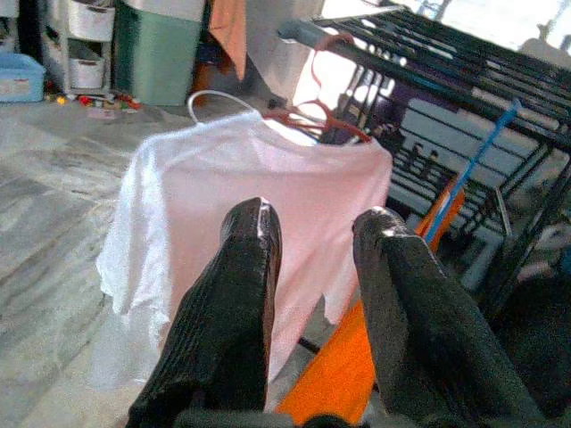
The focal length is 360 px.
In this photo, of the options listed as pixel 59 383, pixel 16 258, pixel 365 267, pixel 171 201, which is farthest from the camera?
pixel 16 258

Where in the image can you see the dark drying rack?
[427, 63]

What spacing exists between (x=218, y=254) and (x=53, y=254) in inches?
48.40

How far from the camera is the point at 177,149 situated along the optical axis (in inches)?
14.73

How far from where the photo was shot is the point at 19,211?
1.179m

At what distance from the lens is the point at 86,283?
41.07 inches

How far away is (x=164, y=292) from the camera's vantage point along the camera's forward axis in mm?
411

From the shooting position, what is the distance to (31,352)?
2.793 feet

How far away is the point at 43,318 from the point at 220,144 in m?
0.836

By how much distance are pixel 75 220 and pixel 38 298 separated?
335 millimetres

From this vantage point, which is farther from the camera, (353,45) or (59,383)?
(59,383)

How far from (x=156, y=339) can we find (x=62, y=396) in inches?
22.28

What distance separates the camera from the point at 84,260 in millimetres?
1105

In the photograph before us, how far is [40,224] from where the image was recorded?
1165mm

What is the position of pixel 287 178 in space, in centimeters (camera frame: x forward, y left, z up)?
(45.6, -0.3, 3.8)

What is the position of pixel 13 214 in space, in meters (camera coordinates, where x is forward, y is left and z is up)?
(1.161, 0.870, -0.018)

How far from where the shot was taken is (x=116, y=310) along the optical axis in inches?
16.70

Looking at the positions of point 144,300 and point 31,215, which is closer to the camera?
point 144,300
